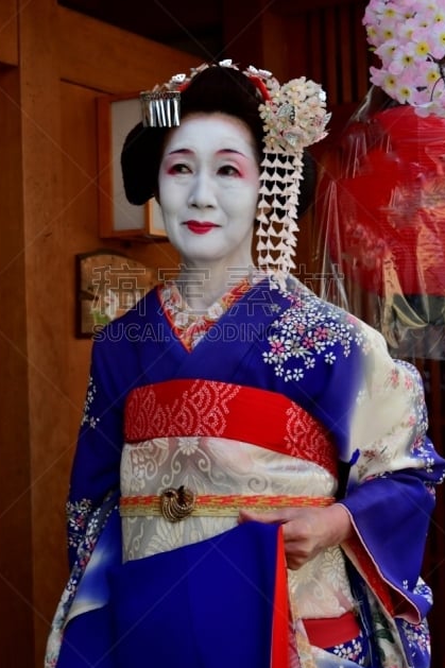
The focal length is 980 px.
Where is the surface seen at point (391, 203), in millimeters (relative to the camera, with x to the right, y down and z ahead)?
(373, -288, 2165)

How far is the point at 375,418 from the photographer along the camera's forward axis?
2104 mm

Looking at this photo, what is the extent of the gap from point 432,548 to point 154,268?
160 centimetres

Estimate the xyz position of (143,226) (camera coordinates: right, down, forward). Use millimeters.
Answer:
(-294, -401, 3666)

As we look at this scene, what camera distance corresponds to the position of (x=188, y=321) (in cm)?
217

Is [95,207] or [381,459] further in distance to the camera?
[95,207]

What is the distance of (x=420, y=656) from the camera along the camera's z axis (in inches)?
85.1

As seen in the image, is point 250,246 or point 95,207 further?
point 95,207

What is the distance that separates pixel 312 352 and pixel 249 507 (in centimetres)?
35

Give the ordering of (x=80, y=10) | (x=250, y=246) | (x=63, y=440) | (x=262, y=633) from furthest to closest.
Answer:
(x=80, y=10)
(x=63, y=440)
(x=250, y=246)
(x=262, y=633)

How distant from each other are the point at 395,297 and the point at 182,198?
529mm

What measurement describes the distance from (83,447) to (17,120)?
147 centimetres

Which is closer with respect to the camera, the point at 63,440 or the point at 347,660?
the point at 347,660

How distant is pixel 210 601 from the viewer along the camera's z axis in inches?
76.1

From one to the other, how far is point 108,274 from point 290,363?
5.90 feet

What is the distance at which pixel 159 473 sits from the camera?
2065mm

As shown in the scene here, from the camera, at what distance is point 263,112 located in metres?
2.14

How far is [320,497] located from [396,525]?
0.18 m

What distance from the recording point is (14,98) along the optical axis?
334cm

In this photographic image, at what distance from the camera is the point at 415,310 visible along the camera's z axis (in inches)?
86.9

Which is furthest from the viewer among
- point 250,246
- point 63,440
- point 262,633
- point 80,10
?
point 80,10

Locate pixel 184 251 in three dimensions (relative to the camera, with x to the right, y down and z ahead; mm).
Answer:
(-84, -183, 2163)

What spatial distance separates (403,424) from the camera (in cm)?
215
